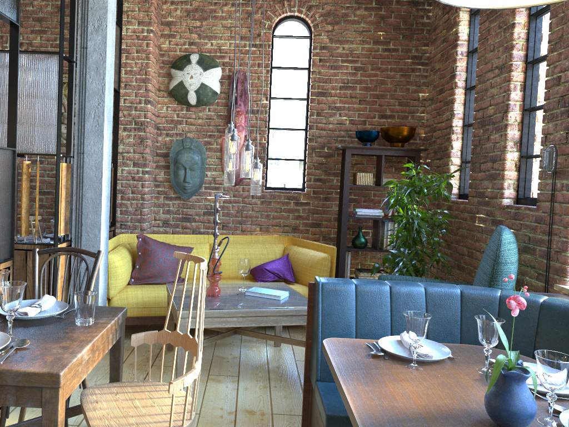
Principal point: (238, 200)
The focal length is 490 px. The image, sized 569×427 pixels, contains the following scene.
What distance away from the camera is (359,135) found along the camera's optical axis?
15.0 feet

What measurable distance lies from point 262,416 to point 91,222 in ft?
5.76

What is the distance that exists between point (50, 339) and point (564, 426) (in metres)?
1.58

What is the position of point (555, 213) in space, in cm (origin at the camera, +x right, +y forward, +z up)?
(175, 270, -7)

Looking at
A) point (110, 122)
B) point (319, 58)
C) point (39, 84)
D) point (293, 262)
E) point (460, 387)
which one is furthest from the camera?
point (319, 58)

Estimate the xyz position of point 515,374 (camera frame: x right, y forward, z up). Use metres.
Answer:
(0.74, 1.30, -0.46)

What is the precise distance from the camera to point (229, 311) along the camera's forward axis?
9.99ft

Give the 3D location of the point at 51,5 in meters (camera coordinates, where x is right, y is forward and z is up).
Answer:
(-1.89, 4.95, 1.97)

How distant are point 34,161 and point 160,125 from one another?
4.41 ft

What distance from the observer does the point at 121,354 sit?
2133mm

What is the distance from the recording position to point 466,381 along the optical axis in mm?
1654

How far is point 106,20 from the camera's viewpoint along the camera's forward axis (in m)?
3.43

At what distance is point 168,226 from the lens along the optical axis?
5.00m

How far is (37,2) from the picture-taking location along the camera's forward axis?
496cm

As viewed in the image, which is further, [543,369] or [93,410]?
[93,410]

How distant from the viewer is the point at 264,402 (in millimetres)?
2893

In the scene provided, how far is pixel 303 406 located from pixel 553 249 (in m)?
1.62

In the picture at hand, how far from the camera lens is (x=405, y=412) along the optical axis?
1.41 metres

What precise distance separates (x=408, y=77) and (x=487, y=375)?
157 inches

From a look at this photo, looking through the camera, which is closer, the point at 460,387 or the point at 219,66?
the point at 460,387

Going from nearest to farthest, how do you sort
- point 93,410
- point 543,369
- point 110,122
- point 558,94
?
point 543,369 < point 93,410 < point 558,94 < point 110,122

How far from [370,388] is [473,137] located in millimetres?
2838

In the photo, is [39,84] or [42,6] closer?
[39,84]
